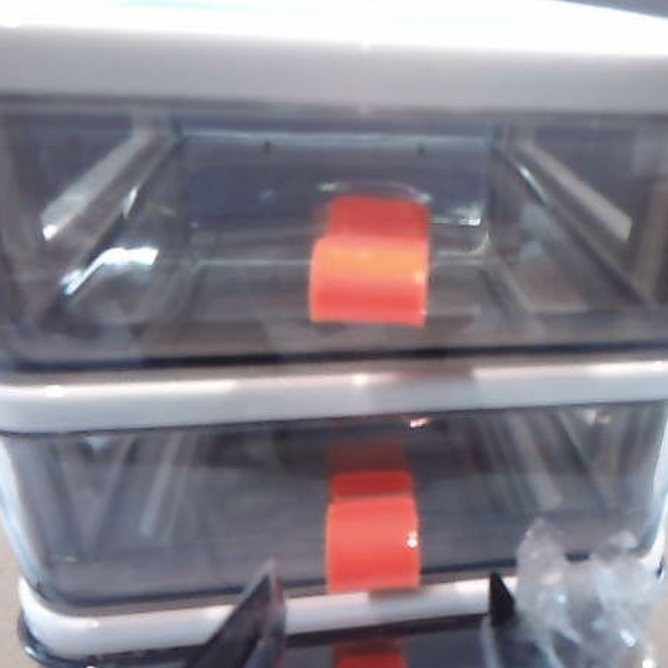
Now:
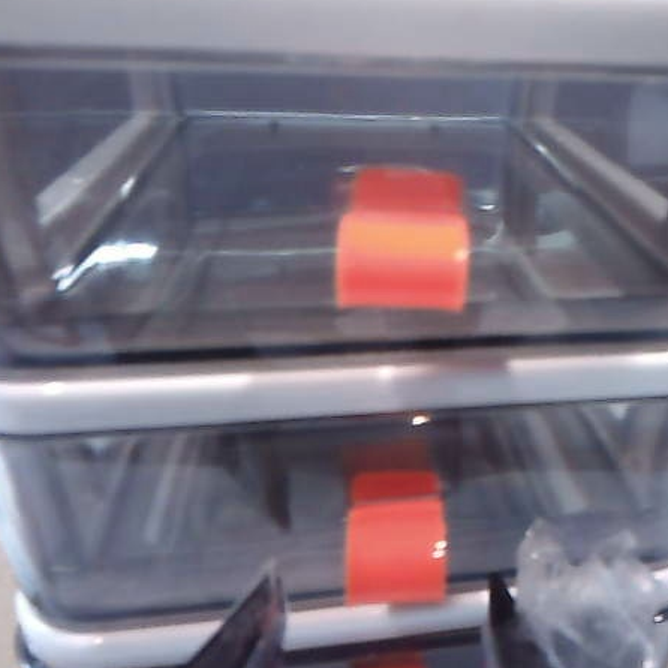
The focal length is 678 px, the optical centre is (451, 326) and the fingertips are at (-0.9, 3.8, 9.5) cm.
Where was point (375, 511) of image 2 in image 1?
[353, 507]
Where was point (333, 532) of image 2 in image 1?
[316, 526]
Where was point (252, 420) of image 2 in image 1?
[238, 421]
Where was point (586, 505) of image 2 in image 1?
[560, 504]
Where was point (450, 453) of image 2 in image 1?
[422, 453]
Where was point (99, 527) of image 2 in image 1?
[97, 521]
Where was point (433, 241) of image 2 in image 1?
[396, 263]
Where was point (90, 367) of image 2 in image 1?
[90, 372]
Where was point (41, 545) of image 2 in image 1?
[43, 537]
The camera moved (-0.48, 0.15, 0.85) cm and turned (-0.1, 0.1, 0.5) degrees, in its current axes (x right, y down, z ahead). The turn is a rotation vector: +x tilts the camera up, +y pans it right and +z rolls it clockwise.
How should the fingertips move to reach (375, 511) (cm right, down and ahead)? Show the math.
Same point in image 1: (353, 507)
Lens distortion: small
Corrected for the turn = (353, 507) rotated by (0.1, -0.1, -0.5) degrees = (353, 507)
Disparity in x = 353 - 375 = -22 px
Pixels from centre = 353 - 451 = -98 px
Depth = (focal length * move right - pixels from centre * move ahead) / disparity = (678 * (-0.48) - (-98) * 0.85) / (-22) = (-325.44 - (-83.3)) / (-22) = -242.14 / (-22) = 11.0 cm
Right of the camera = (x - centre x) * depth / focal length = (375 - 451) * 11.0 / 678 = -1.2 cm
Down from the camera = (y - centre y) * depth / focal length = (511 - 326) * 11.0 / 678 = 3.0 cm
Offset = (right, down, depth) - fingertips = (-1.2, 3.0, 11.0) - (-0.9, 3.8, 9.5) = (-0.3, -0.8, 1.5) cm
If I closed now, would that point be between the fingertips? no
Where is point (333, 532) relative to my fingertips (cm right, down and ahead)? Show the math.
Same point in image 1: (316, 526)
Lens distortion: small
Corrected for the turn = (316, 526) rotated by (0.1, -0.1, -0.5) degrees = (317, 526)
Disparity in x = 317 - 333 = -16 px
Pixels from centre = 317 - 451 = -134 px
Depth = (focal length * move right - pixels from centre * move ahead) / disparity = (678 * (-0.48) - (-134) * 0.85) / (-16) = (-325.44 - (-113.9)) / (-16) = -211.54 / (-16) = 13.2 cm
Right of the camera = (x - centre x) * depth / focal length = (333 - 451) * 13.2 / 678 = -2.3 cm
Down from the camera = (y - centre y) * depth / focal length = (532 - 326) * 13.2 / 678 = 4.0 cm
Offset = (right, down, depth) - fingertips = (-2.3, 4.0, 13.2) - (-0.9, 3.8, 9.5) = (-1.4, 0.2, 3.7) cm
If I closed now, would that point be between the fingertips? no
